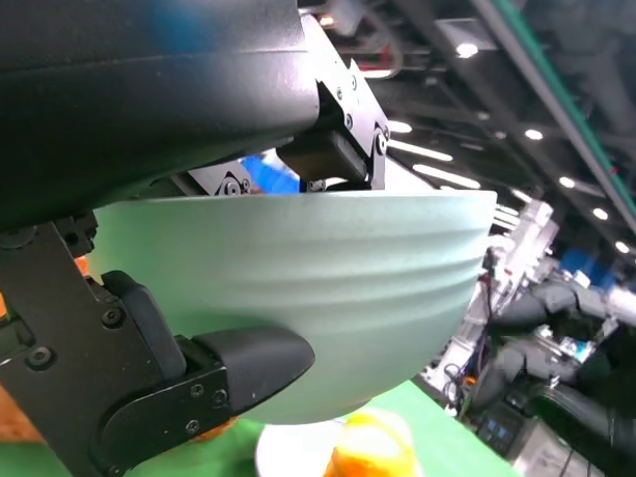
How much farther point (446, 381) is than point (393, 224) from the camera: 102 in.
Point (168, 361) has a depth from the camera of 3 in.
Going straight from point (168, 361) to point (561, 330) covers 11 in.
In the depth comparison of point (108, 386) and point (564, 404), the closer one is point (108, 386).
